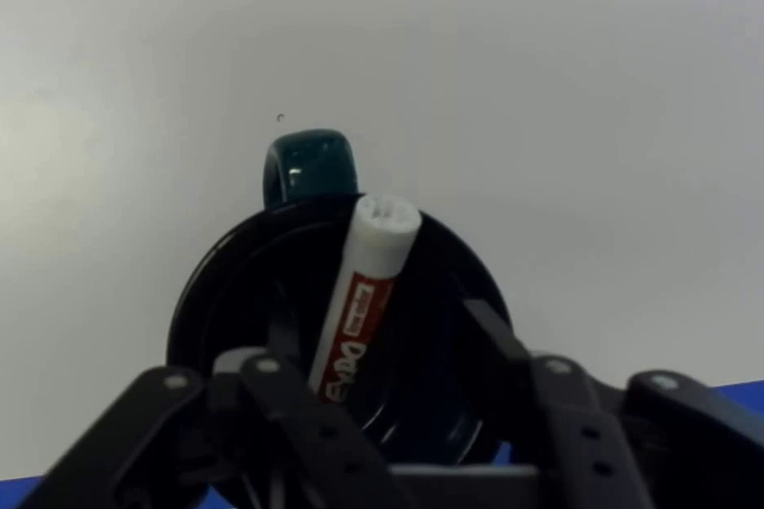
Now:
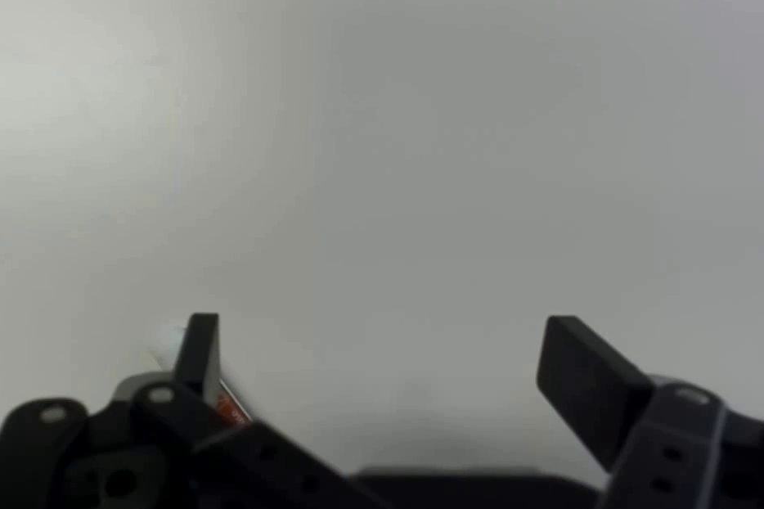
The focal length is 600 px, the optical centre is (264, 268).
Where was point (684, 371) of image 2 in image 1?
[705, 23]
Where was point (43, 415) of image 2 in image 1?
on the gripper
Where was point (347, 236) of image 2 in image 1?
out of view
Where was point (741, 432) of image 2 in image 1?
on the gripper
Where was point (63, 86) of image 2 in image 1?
out of view
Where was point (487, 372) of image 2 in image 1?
[533, 41]
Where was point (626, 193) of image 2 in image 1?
out of view
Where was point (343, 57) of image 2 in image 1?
out of view
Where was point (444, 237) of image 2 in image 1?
out of view
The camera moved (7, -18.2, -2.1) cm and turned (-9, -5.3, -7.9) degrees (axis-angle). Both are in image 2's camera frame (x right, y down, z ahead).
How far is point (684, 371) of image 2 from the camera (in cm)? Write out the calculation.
Match in image 1: (705, 23)
Lens distortion: small
With the camera's turn undone = (705, 23) rotated by (9, 5.3, 7.9) degrees = (880, -42)
Shift in y = -42 − 371 = -413 px
Pixels from centre = -42 − 268 = -310 px
Depth = (focal length × move down − pixels from centre × move ahead) ÷ shift = (600 × (-18.2) − (-310) × (-2.1)) ÷ (-413) = (-10920 − 651) ÷ (-413) = -11571 ÷ (-413) = 28.0 cm
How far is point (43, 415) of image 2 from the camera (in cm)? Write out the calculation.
Match in image 1: it moves with the camera, so can't triangulate
Estimated depth ≈ 10.6 cm
